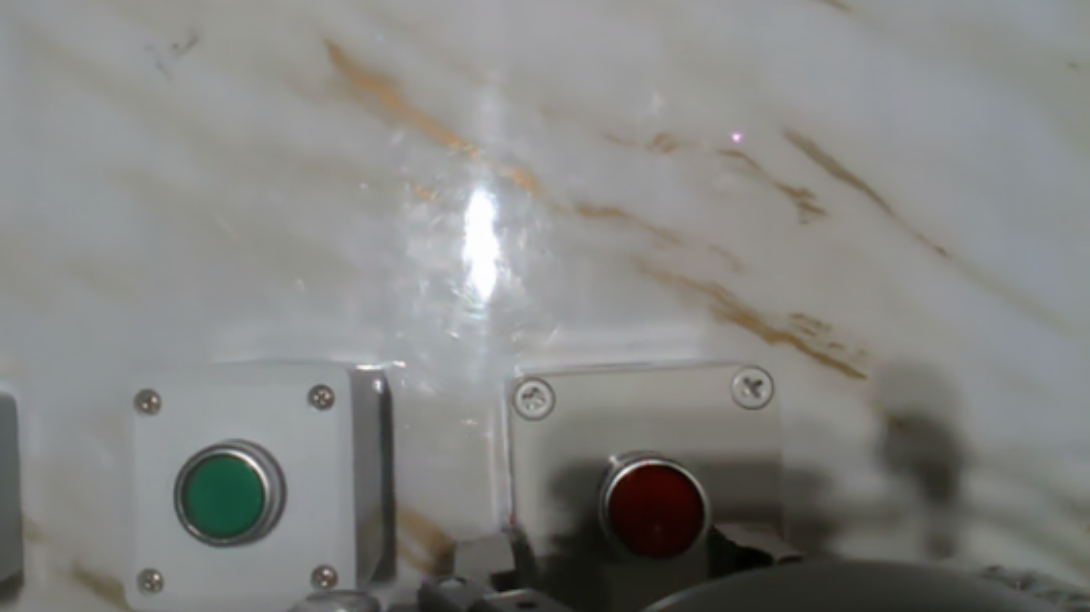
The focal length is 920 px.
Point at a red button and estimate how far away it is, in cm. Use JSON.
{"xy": [652, 496], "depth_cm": 24.3}
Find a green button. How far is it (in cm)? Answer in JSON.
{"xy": [221, 482], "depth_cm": 26.5}
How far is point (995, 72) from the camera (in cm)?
33.5
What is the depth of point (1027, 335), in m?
0.333
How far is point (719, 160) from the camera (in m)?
0.340
